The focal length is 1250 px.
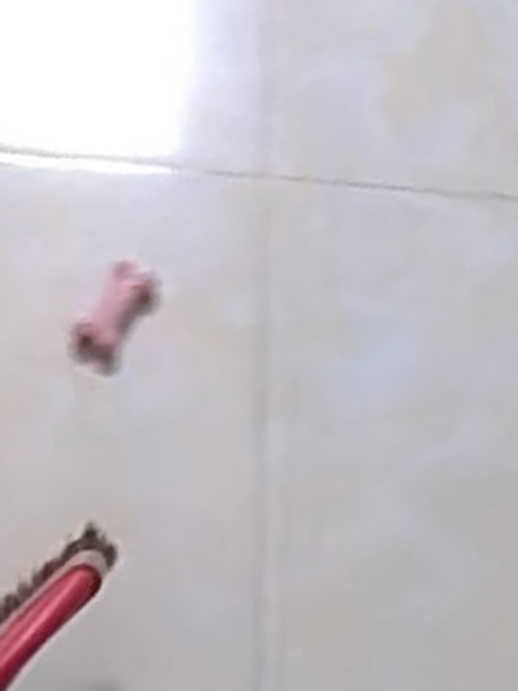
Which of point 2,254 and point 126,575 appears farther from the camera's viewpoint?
point 2,254

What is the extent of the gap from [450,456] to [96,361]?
0.431m

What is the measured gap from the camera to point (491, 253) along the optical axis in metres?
1.593

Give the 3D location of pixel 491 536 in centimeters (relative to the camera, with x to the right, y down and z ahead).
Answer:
(26.6, 21.7, 140.1)

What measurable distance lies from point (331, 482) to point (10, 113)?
2.977 feet

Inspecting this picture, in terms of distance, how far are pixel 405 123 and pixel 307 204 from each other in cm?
30.8

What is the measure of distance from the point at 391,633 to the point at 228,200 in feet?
1.899

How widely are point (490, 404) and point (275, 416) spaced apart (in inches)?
10.14

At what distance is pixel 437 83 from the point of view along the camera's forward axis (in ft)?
5.919

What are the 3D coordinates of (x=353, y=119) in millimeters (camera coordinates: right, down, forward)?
(134, -314, 1791)

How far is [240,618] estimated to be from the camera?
1.357 meters

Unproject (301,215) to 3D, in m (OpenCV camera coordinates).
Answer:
(0.053, -0.159, 1.563)

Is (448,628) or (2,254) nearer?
(448,628)

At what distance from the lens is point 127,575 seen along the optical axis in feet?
4.400

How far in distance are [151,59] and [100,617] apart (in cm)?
97.6

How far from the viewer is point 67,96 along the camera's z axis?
2008mm

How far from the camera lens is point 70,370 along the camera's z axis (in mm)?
1490

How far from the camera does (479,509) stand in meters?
1.417

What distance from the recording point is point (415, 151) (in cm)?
180.3

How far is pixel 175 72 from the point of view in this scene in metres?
1.979
